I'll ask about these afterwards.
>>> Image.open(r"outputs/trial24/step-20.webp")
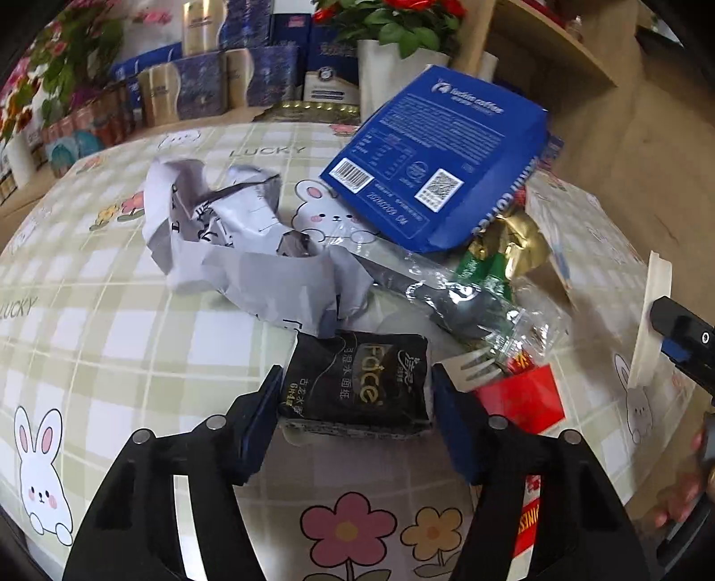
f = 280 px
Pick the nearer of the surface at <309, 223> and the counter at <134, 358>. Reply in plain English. The nearer one is the counter at <134, 358>.
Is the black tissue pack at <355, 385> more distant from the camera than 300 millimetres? No.
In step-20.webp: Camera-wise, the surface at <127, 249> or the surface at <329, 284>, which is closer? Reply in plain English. Going with the surface at <329, 284>.
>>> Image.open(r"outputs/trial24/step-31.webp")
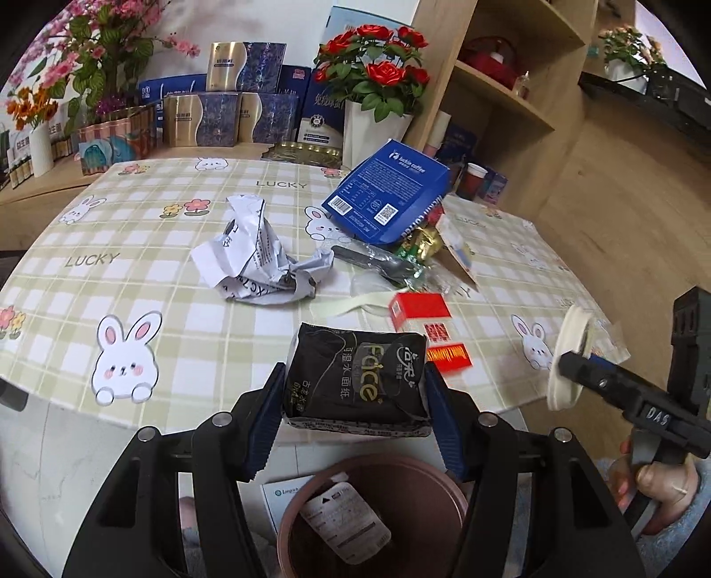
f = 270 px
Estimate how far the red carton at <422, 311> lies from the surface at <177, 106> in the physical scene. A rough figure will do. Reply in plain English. roughly 829 millimetres
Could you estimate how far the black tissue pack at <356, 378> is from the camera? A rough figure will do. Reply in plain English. It's about 108 millimetres away.
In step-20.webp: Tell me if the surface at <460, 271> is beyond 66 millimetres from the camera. Yes.
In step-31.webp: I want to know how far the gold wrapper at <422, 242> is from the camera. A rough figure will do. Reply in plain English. Maybe 328 millimetres.
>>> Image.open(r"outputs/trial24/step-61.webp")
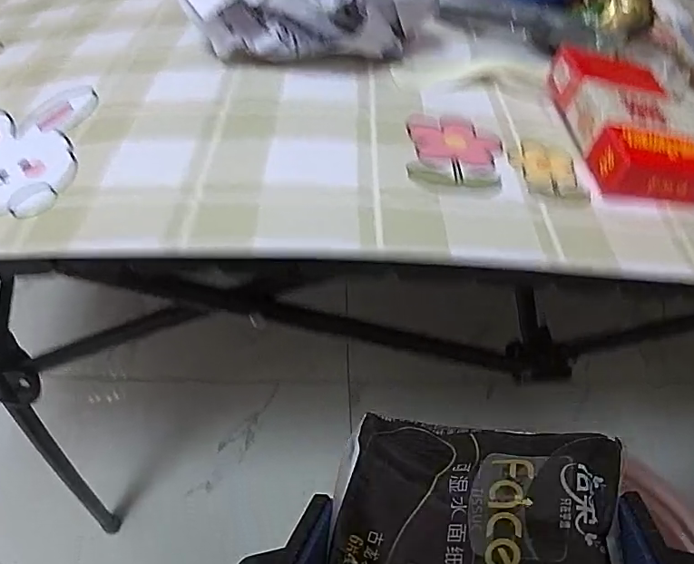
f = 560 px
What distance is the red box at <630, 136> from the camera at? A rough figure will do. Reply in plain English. 211 millimetres.
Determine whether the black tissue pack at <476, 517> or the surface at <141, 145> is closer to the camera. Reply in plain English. The black tissue pack at <476, 517>.
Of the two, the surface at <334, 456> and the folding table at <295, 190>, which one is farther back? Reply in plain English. Looks like the surface at <334, 456>.
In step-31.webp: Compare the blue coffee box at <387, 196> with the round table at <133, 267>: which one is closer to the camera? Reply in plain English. Pretty sure it's the round table.
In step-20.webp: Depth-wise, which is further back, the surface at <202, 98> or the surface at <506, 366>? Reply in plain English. The surface at <202, 98> is the more distant one.
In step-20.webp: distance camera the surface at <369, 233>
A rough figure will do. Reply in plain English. It's roughly 207 millimetres from the lens.
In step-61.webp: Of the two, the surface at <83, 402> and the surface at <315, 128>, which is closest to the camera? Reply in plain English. The surface at <315, 128>, I think.
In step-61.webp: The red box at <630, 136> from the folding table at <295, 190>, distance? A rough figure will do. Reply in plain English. It comes to 141 millimetres.
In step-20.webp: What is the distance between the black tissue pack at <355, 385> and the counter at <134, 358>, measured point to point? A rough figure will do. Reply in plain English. Around 126 millimetres.
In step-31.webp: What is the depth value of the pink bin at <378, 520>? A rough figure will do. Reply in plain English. It's 376 millimetres away.
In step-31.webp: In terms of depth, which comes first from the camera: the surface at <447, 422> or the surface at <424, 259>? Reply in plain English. Pretty sure it's the surface at <447, 422>.
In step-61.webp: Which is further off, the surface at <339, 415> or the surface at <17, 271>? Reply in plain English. I think the surface at <339, 415>.
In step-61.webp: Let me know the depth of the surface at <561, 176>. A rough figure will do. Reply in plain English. 226 millimetres or so.
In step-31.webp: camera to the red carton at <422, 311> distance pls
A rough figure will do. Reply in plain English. That's 260 millimetres.
